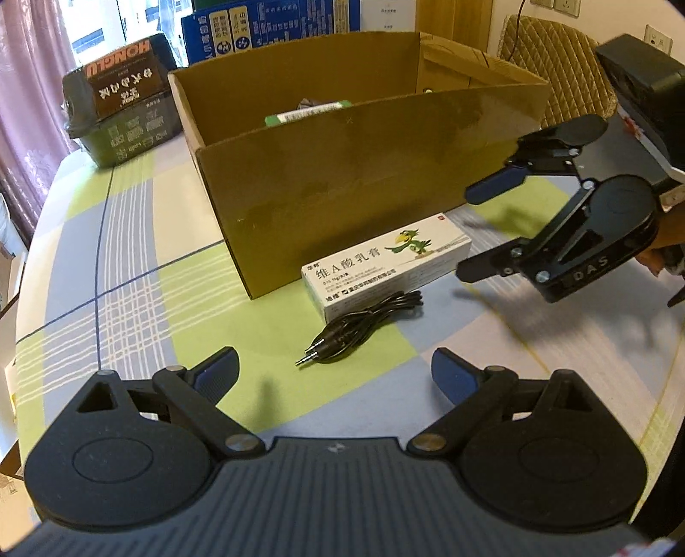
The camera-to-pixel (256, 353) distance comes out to 20 cm.
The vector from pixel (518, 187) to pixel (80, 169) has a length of 65 cm.
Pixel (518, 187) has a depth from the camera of 31 cm.
